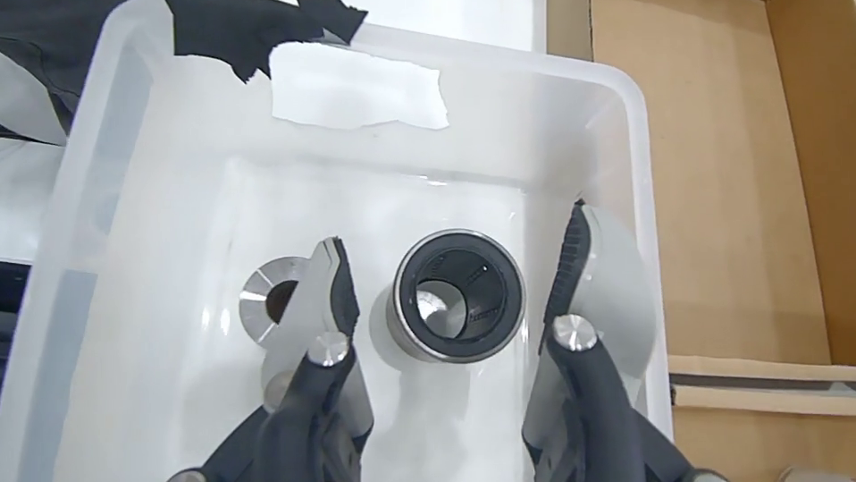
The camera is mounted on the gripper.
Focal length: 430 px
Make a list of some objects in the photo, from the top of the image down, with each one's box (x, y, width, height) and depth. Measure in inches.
- metal cylinder: [387, 230, 138, 134], 6.1 in
- metal ring: [239, 257, 70, 90], 6.6 in

